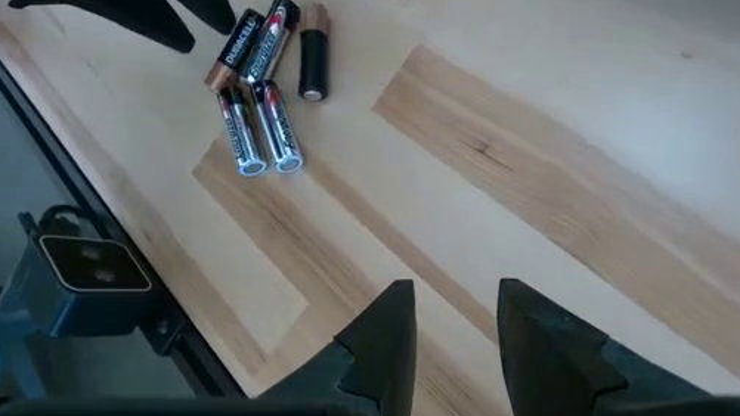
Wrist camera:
### Can you tell if the spot at 142,266 is closer to the camera than the spot at 288,298? (yes/no)
no

### What's the distance from my viewpoint to the spot at 680,205?
Judging by eye, the spot at 680,205 is 15.9 cm from the camera.

### Which is nearer to us in this shot, the spot at 697,250 or the spot at 275,282?
Between the spot at 697,250 and the spot at 275,282, the one closer to the camera is the spot at 697,250.

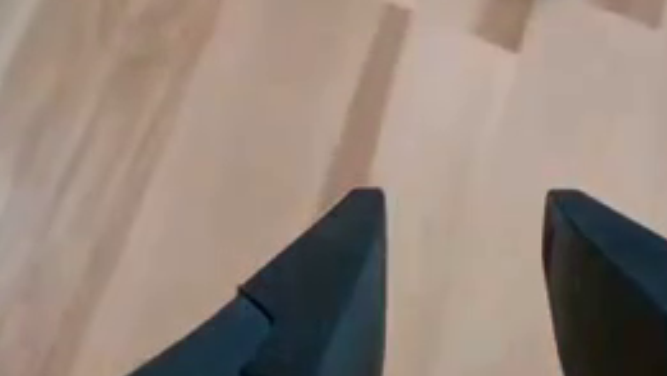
### Can you tell if the spot at 348,349 is closer to the camera than the spot at 571,121? (yes/no)
yes

### What's the distance from my viewpoint to the spot at 295,264?
Judging by eye, the spot at 295,264 is 8.4 cm from the camera.

### Which is nearer to us in this shot, the spot at 548,14 or the spot at 632,364?
Between the spot at 548,14 and the spot at 632,364, the one closer to the camera is the spot at 632,364.

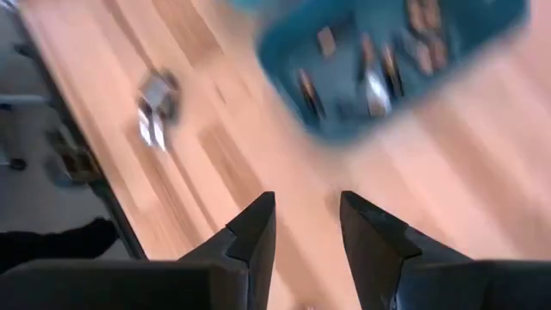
### Can you tell if the spot at 287,207 is closer to the camera than the spot at 72,44? (yes/no)
yes

### What's the distance from my viewpoint to the spot at 512,252?
Judging by eye, the spot at 512,252 is 27.2 cm from the camera.

### Which is nearer to us in this shot, the spot at 178,128 or the spot at 478,148?
Between the spot at 178,128 and the spot at 478,148, the one closer to the camera is the spot at 478,148.

